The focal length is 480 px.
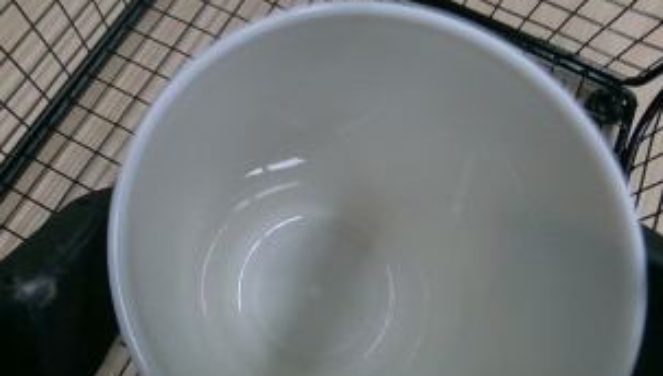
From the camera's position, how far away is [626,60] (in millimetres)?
224

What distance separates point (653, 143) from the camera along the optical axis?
21.1 centimetres

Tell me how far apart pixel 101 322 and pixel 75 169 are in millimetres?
123

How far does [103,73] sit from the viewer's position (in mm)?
189

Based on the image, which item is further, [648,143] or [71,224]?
[648,143]

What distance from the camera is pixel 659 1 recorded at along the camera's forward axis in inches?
9.35

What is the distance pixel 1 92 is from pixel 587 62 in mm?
245

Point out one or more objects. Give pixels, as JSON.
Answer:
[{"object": "white cup", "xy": [373, 221]}]

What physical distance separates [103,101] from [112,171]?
31 millimetres

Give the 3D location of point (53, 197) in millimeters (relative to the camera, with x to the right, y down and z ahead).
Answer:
(-105, 4, 170)

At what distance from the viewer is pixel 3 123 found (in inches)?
6.93

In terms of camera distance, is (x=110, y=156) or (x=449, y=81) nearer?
(x=449, y=81)

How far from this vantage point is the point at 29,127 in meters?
0.174

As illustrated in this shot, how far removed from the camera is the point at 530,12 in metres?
0.226

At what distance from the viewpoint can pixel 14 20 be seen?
0.190 m

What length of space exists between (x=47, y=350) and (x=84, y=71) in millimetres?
159

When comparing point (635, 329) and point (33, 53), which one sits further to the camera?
point (33, 53)

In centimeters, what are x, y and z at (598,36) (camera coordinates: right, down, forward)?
(12.1, -7.0, 22.6)
